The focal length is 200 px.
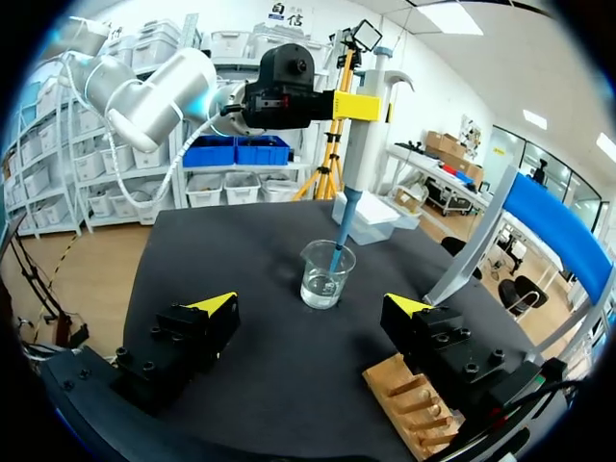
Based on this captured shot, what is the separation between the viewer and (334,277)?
0.236 m

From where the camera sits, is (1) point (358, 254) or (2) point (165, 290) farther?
(1) point (358, 254)

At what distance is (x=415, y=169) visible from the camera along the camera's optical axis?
2943 millimetres

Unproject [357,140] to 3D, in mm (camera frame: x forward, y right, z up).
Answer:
(176, 43, 79)

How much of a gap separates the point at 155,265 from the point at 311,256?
0.273 metres

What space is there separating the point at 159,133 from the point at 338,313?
14.55 inches

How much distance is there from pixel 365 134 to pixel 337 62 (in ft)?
5.845

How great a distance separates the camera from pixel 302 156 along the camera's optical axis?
1965 mm

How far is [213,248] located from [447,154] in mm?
3328

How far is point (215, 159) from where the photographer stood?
1.322 metres

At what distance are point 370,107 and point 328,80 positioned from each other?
5.213 ft

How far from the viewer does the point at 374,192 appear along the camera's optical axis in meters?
2.657

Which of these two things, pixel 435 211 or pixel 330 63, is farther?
pixel 435 211

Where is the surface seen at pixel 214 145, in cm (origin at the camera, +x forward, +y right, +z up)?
(159.8, -89.2, 71.7)

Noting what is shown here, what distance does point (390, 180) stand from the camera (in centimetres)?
283.0

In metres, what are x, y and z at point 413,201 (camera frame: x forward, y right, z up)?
(1.968, 1.078, 0.245)

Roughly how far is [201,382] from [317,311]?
18.7 centimetres

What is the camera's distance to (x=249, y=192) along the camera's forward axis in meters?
1.592

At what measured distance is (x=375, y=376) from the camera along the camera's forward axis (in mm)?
179

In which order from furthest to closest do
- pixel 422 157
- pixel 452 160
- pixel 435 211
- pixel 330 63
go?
pixel 435 211
pixel 452 160
pixel 422 157
pixel 330 63

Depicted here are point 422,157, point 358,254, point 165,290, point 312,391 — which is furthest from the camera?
point 422,157

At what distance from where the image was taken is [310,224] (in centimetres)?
46.1

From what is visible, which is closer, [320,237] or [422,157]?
[320,237]
